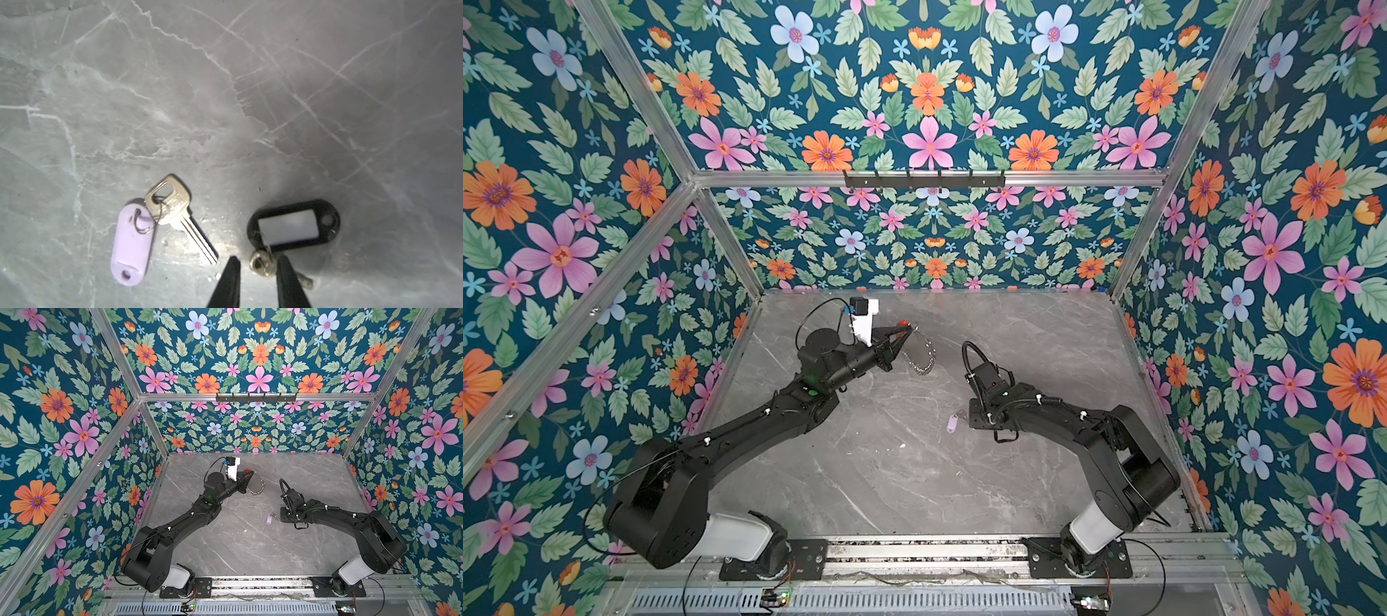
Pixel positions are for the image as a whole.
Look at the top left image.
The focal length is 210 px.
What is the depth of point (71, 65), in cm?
12.2
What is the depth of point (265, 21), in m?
0.11
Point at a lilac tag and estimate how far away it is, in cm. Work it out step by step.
Location: (132, 244)
Endpoints: (122, 284), (143, 202)
Size in the image = √((143 − 122)² + (284 − 202)²) = 85 px
True size ≈ 5.0 cm
Depth = focal length × true size ÷ size in the image = 210 × 5.0 ÷ 85 = 12.4 cm
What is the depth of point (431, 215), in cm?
10.3
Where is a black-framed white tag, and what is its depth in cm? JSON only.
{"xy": [294, 225], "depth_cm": 10.9}
